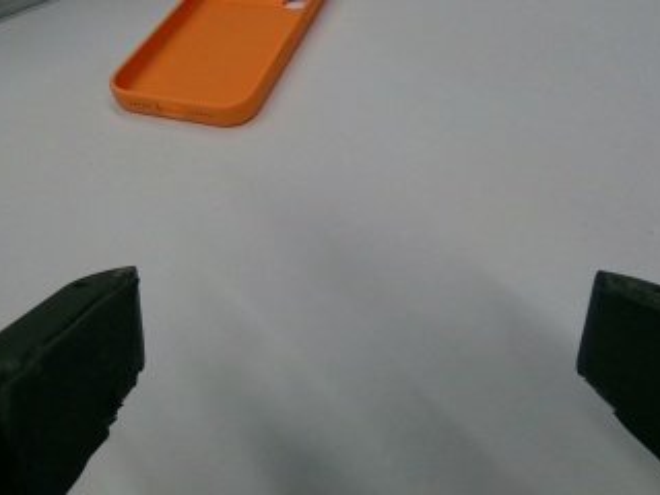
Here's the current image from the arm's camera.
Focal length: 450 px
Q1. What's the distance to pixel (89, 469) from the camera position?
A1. Somewhere near 118 mm.

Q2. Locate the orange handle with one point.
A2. This photo doesn't show any orange handle.

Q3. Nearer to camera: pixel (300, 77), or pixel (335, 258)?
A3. Pixel (335, 258) is the nearer one.

